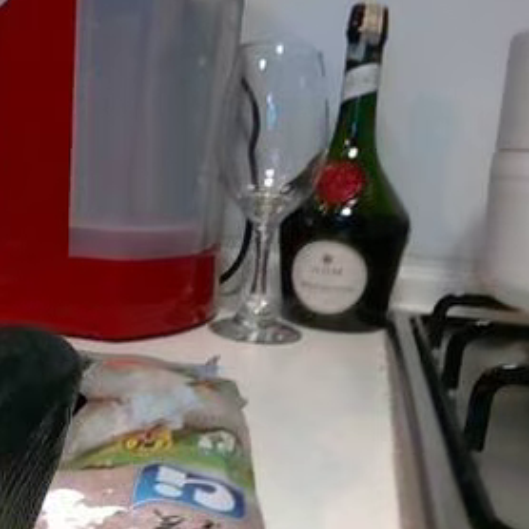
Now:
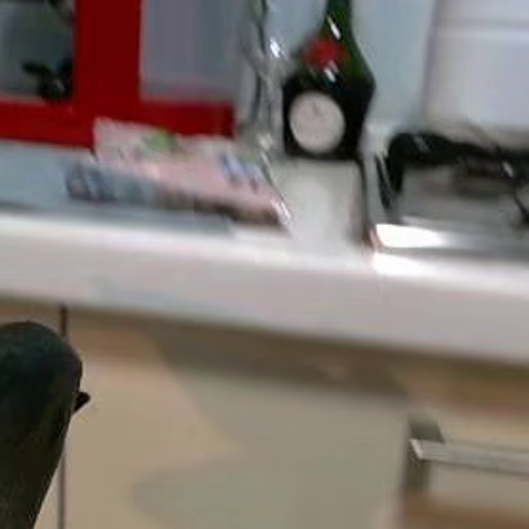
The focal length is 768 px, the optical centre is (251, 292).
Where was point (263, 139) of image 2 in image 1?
[253, 302]
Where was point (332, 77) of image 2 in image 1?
[348, 212]
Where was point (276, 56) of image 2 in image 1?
[272, 188]
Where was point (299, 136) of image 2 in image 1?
[305, 295]
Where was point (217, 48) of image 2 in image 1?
[187, 181]
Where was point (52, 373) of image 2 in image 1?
on the gripper
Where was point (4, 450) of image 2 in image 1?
on the gripper
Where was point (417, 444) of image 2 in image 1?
out of view
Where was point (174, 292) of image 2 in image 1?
out of view
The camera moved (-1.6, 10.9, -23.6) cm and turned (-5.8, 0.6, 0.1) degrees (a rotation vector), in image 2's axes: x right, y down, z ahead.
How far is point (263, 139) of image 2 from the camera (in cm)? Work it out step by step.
In image 1: (253, 302)
Lens distortion: small
Corrected for the turn = (253, 302) rotated by (5.8, -0.6, -0.1) degrees = (245, 224)
Shift in y = 224 - 139 = 85 px
Pixels from centre = 224 - 292 = -68 px
Depth = (focal length × move down - pixels from centre × move ahead) / shift = (768 × 10.9 - (-68) × (-23.6)) / 85 = (8371.2 - 1604.8) / 85 = 6766.4 / 85 = 79.6 cm
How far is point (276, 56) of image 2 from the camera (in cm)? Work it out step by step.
In image 1: (272, 188)
Lens distortion: small
Corrected for the turn = (272, 188) rotated by (5.8, -0.6, -0.1) degrees = (264, 107)
Shift in y = 107 - 56 = 51 px
Pixels from centre = 107 - 292 = -185 px
Depth = (focal length × move down - pixels from centre × move ahead) / shift = (768 × 10.9 - (-185) × (-23.6)) / 51 = (8371.2 - 4366) / 51 = 4005.2 / 51 = 78.5 cm
